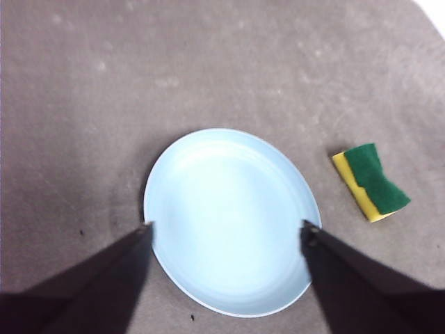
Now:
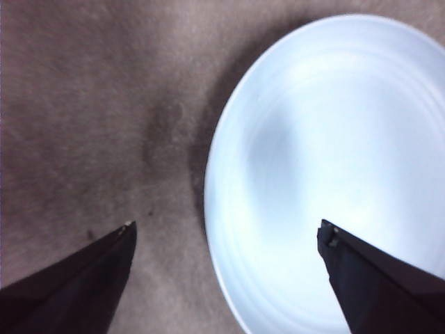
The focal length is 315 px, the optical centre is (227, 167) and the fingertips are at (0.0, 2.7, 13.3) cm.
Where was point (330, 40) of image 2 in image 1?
[210, 140]
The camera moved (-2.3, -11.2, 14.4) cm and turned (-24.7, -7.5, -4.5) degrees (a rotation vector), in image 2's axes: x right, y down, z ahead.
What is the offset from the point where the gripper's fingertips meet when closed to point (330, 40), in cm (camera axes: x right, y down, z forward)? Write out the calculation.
In image 1: (210, 140)
Lens distortion: small
Without the rotation = (210, 140) rotated by (24.7, 7.5, 4.5) degrees = (261, -12)
Parallax in x = 261 - 330 = -69 px
Pixels from centre = 261 - 227 = 34 px
Depth = (focal length * move right - pixels from centre * move ahead) / parallax = (315 * (-2.3) - 34 * 14.4) / (-69) = (-724.5 - 489.6) / (-69) = -1214.1 / (-69) = 17.6 cm
Right of the camera = (x - centre x) * depth / focal length = (330 - 227) * 17.6 / 315 = 5.8 cm
Down from the camera = (y - centre y) * depth / focal length = (40 - 167) * 17.6 / 315 = -7.1 cm
From the fingertips = (right, down, depth) - fingertips = (5.8, -7.1, 17.6) - (0.0, 2.7, 13.3) = (5.8, -9.8, 4.3) cm
Between the fingers? no
